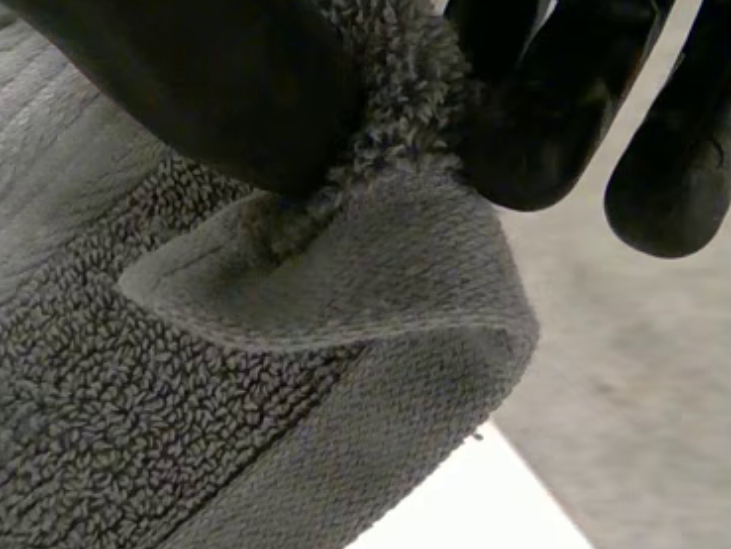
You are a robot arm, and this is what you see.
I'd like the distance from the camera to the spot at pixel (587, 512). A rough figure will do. 70 centimetres.
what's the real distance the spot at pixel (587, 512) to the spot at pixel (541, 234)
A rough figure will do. 26 centimetres.
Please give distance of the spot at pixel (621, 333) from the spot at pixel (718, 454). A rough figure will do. 13 centimetres.
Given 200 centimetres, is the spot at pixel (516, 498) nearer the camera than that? Yes.
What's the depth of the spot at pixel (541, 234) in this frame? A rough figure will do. 67 centimetres.
